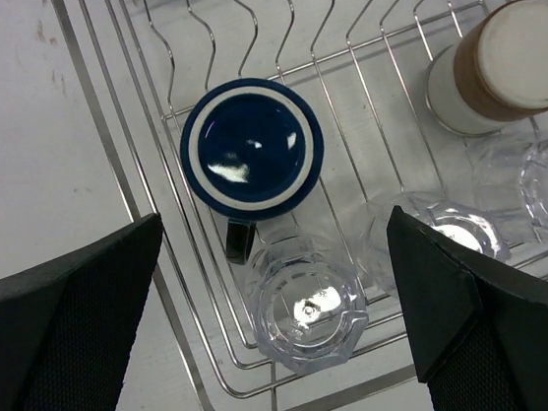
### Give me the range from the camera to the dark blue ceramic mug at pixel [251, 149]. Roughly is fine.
The depth is 0.21 m.

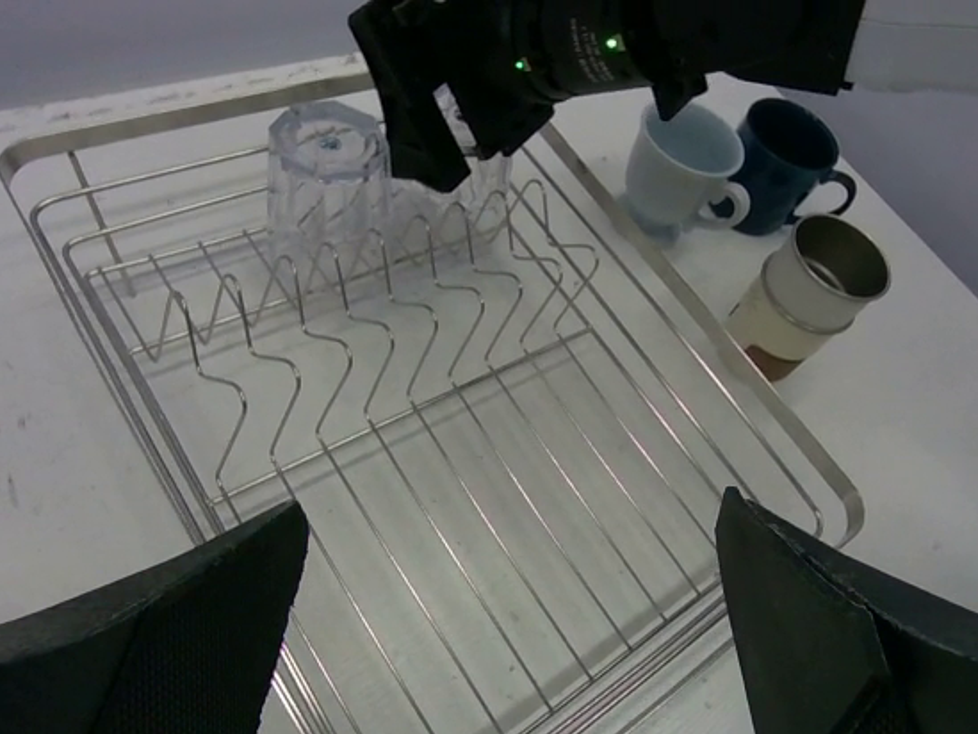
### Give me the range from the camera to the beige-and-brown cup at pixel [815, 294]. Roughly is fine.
The depth is 0.47 m.

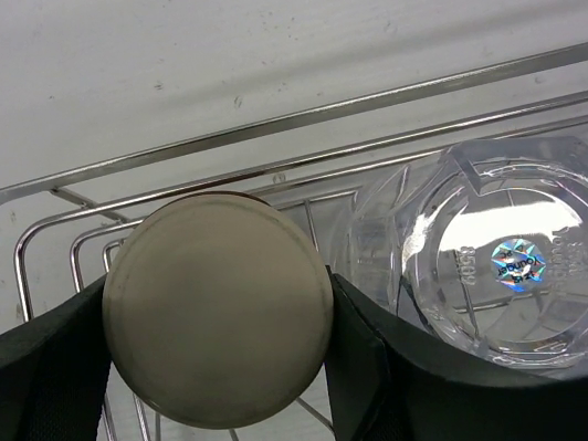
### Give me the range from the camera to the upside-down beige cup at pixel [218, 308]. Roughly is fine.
The depth is 0.11 m.

